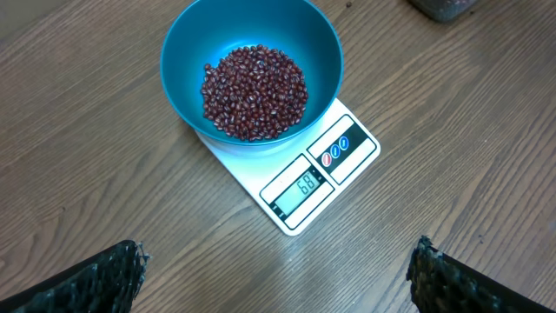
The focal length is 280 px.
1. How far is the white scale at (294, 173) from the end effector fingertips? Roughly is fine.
9 in
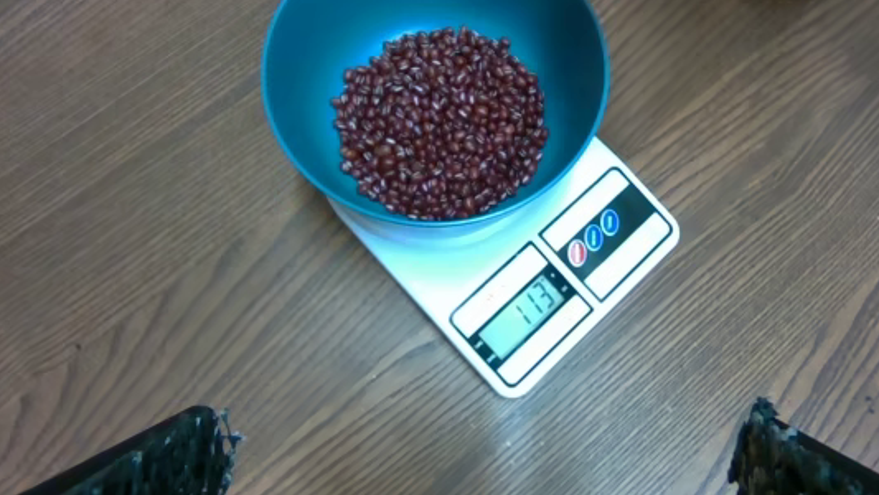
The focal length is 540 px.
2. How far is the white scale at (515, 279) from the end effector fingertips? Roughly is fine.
9 in
